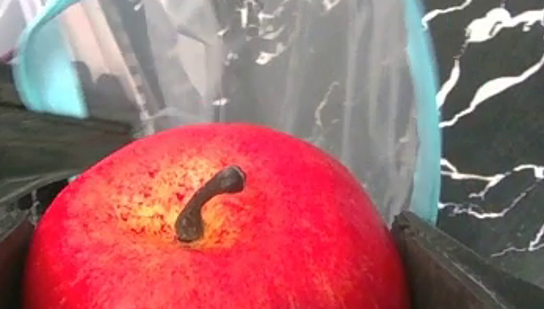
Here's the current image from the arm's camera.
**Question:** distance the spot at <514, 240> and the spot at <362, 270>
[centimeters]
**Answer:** 20.2

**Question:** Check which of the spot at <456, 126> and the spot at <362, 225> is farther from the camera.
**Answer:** spot at <456, 126>

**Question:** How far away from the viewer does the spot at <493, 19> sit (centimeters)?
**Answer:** 30.7

